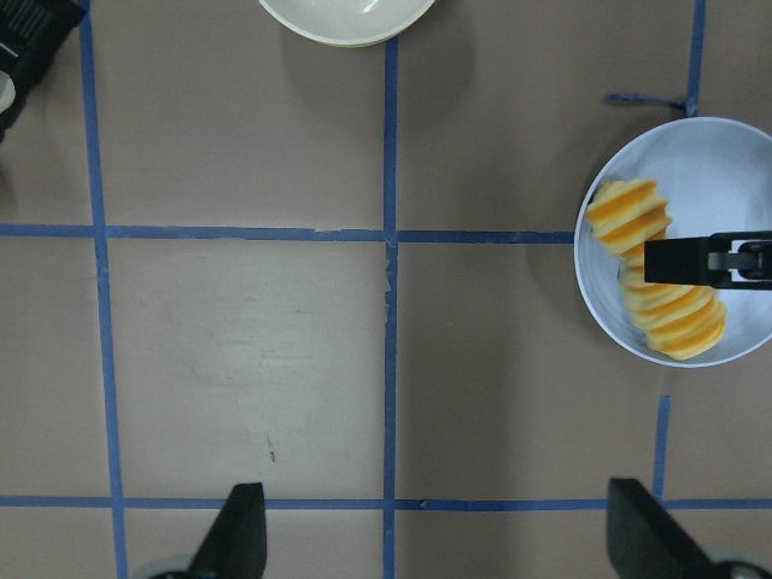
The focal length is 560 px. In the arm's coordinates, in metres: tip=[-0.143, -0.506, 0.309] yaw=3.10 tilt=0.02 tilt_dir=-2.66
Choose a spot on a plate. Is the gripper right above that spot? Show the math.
Plate: pixel (724, 170)
Spot straight below the gripper: (400, 320)
Gap right in the picture ≈ 0.269 m
Gap up in the picture ≈ 0.119 m
Picture right, in the arm's axes = (cos(yaw), sin(yaw)) = (cos(3.10), sin(3.10)) = (-0.999, 0.042)
Picture up, in the arm's axes = (-sin(yaw), cos(yaw)) = (-0.042, -0.999)
Move = gap right × picture right + gap up × picture up = 0.269 × (-0.999, 0.042) + 0.119 × (-0.042, -0.999) = (-0.274, -0.108) m
Goal = tip + move = (-0.143, -0.506) + (-0.274, -0.108) = (-0.417, -0.614) m
Length of the move = √((-0.274)² + (-0.108)²) = 0.295 m
Lined up (within 0.02 m)? 0.295 ≥ 0.02, so no
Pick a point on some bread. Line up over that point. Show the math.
Bread: pixel (658, 303)
Spot straight below the gripper: (400, 320)
Gap right in the picture ≈ 0.201 m
Gap up in the picture ≈ 0.015 m
Picture right, in the arm's axes = (cos(yaw), sin(yaw)) = (cos(3.10), sin(3.10)) = (-0.999, 0.042)
Picture up, in the arm's axes = (-sin(yaw), cos(yaw)) = (-0.042, -0.999)
Move = gap right × picture right + gap up × picture up = 0.201 × (-0.999, 0.042) + 0.015 × (-0.042, -0.999) = (-0.201, -0.007) m
Goal = tip + move = (-0.143, -0.506) + (-0.201, -0.007) = (-0.344, -0.513) m
Length of the move = √((-0.201)² + (-0.007)²) = 0.201 m
Lined up before the move (within 0.02 m)? 0.201 ≥ 0.02, so no
